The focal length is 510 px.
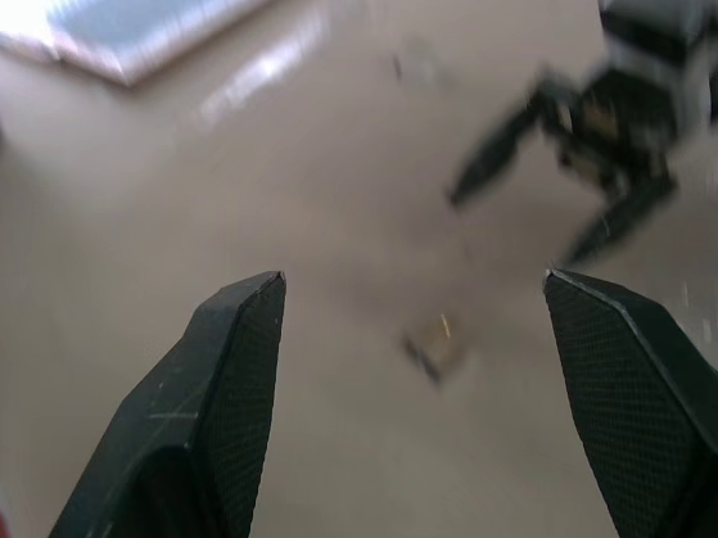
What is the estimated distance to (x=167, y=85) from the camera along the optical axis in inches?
13.86

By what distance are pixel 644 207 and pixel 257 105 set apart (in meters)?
0.245

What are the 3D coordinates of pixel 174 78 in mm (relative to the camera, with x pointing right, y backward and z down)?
(-130, -358, -134)

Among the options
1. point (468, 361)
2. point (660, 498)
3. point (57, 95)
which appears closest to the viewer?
point (660, 498)

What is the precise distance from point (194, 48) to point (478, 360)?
1.018 ft

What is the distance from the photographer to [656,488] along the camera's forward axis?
0.210 feet

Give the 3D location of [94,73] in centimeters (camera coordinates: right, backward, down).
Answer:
(-18.5, -35.5, -13.7)

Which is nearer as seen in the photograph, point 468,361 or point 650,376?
point 650,376

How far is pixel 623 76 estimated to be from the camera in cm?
23.2

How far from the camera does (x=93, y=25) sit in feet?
1.234

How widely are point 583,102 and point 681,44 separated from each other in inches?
2.06

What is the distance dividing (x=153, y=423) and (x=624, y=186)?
0.257m

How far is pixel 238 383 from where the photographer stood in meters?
0.071

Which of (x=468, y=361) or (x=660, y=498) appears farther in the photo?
(x=468, y=361)

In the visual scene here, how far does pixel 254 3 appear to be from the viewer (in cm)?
42.8

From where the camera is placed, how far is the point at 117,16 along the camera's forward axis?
0.385 metres

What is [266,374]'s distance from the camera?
87 mm

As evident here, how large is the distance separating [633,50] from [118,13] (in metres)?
0.363

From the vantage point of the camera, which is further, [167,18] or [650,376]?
[167,18]

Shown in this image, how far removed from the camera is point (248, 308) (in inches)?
3.13

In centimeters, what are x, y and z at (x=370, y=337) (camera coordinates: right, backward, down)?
(0.6, -24.5, 3.3)

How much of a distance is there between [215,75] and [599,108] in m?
0.258

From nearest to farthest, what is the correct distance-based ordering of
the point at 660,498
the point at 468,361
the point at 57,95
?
the point at 660,498
the point at 468,361
the point at 57,95
